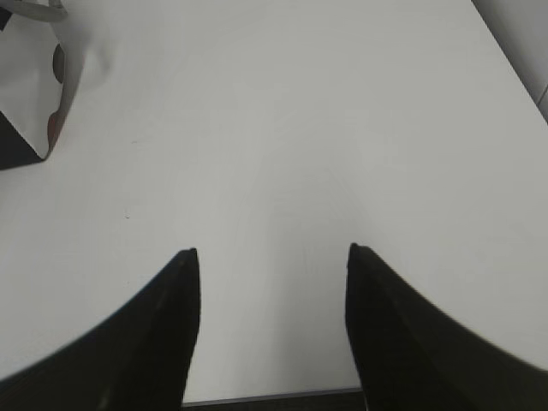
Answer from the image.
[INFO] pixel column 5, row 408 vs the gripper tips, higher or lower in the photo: lower
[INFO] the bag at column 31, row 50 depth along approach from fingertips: 0.364 meters
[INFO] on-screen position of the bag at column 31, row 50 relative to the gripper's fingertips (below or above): above
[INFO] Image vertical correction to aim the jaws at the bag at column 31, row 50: up
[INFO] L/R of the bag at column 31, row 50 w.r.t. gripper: left
